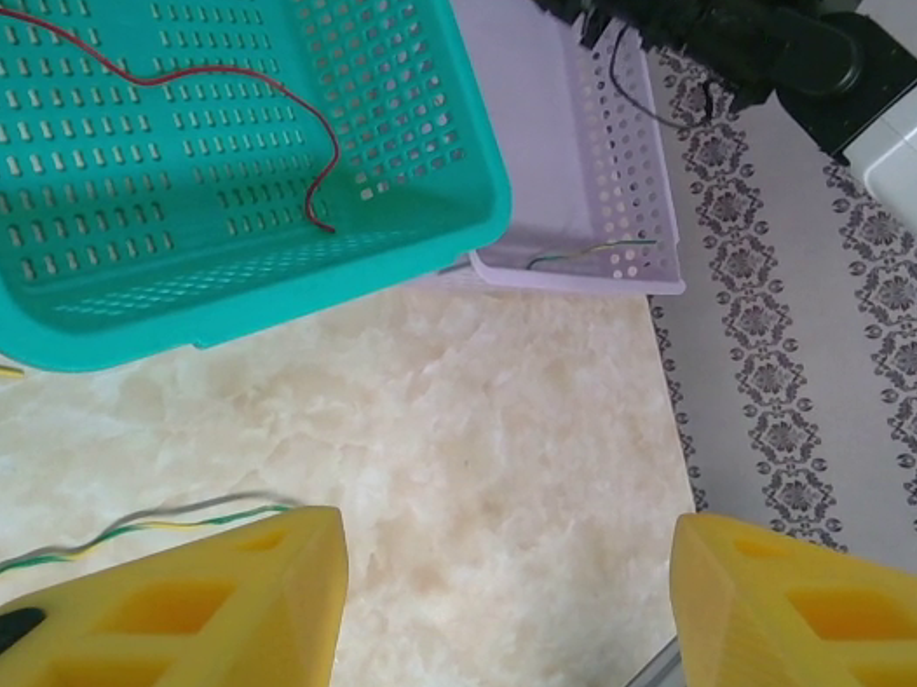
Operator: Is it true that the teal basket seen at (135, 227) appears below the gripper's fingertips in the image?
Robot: No.
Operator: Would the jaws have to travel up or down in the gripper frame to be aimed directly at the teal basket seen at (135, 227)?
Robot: Down.
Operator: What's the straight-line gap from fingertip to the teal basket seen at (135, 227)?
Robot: 30.7 cm.
